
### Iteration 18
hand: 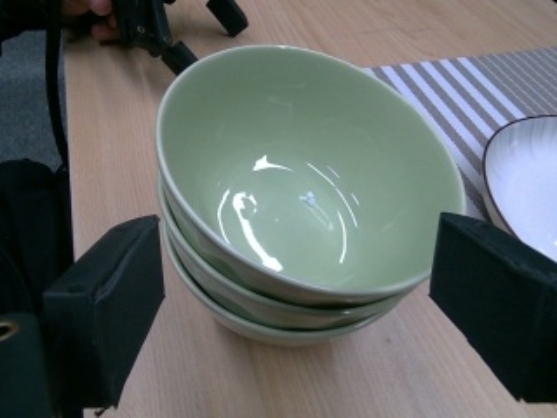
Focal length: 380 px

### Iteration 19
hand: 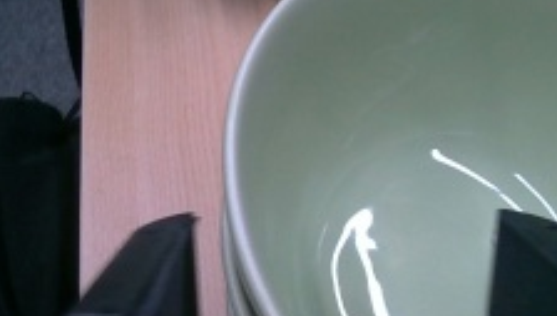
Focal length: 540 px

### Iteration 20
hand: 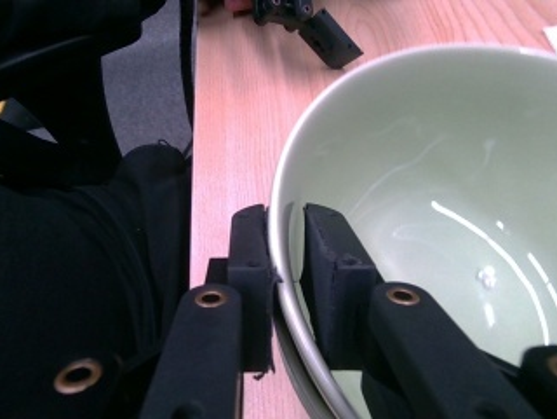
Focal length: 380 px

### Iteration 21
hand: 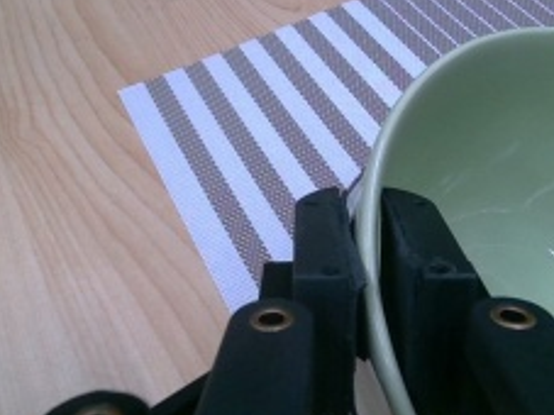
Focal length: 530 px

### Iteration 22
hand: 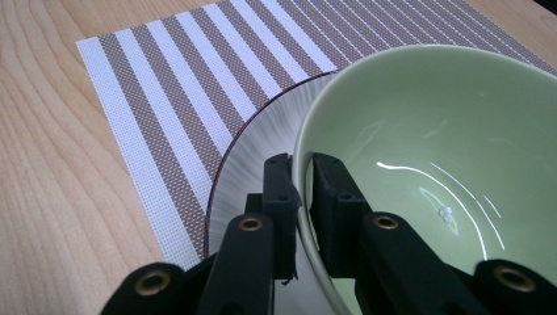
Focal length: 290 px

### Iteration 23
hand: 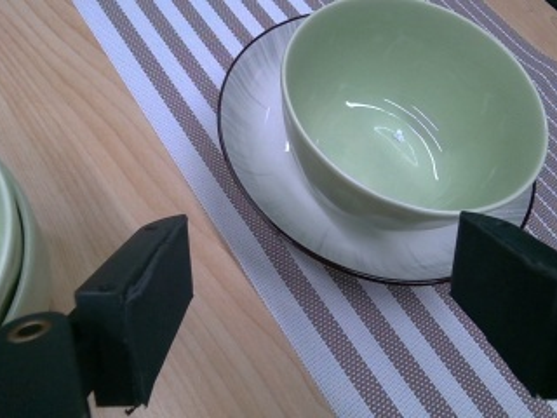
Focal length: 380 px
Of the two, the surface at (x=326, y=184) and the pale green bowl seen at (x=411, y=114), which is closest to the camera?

The surface at (x=326, y=184).

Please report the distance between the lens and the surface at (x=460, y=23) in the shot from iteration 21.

Approximately 11.7 inches.

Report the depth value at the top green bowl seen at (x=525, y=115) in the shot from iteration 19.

Approximately 5.8 inches.

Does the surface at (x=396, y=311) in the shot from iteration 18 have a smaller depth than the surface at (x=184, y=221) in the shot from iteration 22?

No.

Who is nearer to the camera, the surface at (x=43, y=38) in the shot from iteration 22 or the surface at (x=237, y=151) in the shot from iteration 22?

The surface at (x=237, y=151) in the shot from iteration 22.

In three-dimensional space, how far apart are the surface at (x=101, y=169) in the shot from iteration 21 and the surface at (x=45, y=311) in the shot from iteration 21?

Approximately 2.8 inches.

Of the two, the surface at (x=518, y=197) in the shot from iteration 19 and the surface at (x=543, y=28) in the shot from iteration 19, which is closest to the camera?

The surface at (x=543, y=28) in the shot from iteration 19.

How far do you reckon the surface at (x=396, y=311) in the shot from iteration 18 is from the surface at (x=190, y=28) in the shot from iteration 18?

Approximately 13.0 inches.

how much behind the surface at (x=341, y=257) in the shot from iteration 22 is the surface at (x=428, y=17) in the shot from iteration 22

Approximately 6.6 inches.

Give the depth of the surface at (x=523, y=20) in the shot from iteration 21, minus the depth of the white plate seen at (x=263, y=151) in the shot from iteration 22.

5.9 inches.

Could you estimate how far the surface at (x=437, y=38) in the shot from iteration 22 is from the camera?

Approximately 9.0 inches.

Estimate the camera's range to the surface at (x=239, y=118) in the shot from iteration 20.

Approximately 10.1 inches.

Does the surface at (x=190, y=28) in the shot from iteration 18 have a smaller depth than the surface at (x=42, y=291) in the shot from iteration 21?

No.

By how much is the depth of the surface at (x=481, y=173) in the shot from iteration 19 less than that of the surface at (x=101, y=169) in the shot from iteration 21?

4.2 inches.

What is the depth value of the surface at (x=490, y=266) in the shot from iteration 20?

Approximately 5.4 inches.

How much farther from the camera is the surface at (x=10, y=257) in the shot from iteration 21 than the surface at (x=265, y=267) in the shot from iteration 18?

5.1 inches.

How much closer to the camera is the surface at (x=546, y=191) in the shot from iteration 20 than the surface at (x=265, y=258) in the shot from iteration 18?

2.6 inches.

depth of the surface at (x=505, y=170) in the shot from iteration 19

Approximately 6.1 inches.

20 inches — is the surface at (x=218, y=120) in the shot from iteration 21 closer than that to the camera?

Yes.

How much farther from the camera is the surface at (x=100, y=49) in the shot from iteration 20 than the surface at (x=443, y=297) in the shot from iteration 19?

6.6 inches.

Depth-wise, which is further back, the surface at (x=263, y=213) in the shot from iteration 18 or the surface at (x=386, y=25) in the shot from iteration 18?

The surface at (x=386, y=25) in the shot from iteration 18.

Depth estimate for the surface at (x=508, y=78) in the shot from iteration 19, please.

Approximately 5.7 inches.

